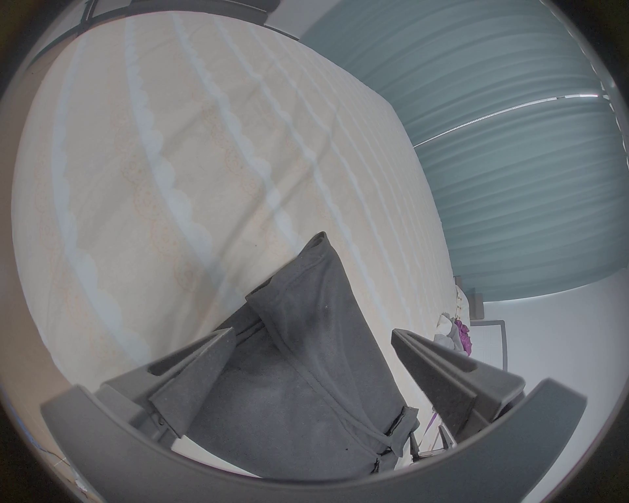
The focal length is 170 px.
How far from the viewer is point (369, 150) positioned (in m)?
0.333

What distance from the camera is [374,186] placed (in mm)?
303

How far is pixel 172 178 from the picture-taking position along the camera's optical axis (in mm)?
95

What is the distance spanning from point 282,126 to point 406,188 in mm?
441

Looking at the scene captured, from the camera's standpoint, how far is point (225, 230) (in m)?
0.119

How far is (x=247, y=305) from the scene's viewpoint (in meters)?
0.117

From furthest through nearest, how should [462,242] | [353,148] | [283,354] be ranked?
1. [462,242]
2. [353,148]
3. [283,354]

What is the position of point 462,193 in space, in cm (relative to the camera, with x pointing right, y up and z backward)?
(120.5, 47.3, -105.9)

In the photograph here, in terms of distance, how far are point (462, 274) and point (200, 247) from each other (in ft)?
6.736

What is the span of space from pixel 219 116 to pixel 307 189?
11.8cm

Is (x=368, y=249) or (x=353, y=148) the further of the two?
(x=353, y=148)

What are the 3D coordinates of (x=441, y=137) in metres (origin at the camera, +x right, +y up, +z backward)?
(0.968, 0.874, -0.948)

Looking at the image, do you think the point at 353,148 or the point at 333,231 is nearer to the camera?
the point at 333,231

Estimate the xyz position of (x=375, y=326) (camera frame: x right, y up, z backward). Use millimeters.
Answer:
(90, -110, -231)

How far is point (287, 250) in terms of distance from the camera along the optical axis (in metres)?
0.155

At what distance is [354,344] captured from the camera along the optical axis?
178 mm

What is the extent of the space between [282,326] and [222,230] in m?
0.086

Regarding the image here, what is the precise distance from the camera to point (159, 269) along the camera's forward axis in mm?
85

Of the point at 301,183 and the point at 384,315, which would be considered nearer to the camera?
the point at 301,183

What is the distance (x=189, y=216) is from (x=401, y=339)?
15.5cm

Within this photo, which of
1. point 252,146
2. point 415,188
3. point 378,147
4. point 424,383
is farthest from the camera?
point 415,188

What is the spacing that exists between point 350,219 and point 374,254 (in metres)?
0.074

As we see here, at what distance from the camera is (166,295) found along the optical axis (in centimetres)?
8.6
